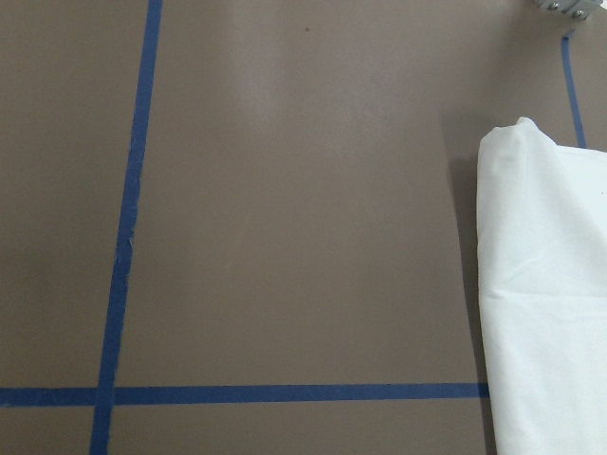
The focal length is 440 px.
From the viewpoint, the spot at pixel (584, 88) is farther than the spot at pixel (169, 100) by approximately 13.4 cm.
The estimated depth of the spot at pixel (555, 254) from the camera is 36.8 cm.
Depth-wise, of the spot at pixel (561, 207) and the spot at pixel (139, 406), the nearer is the spot at pixel (139, 406).
The depth of the spot at pixel (41, 203) is 26.8 cm.
The camera sees the spot at pixel (456, 321) at a depth of 32.9 cm.
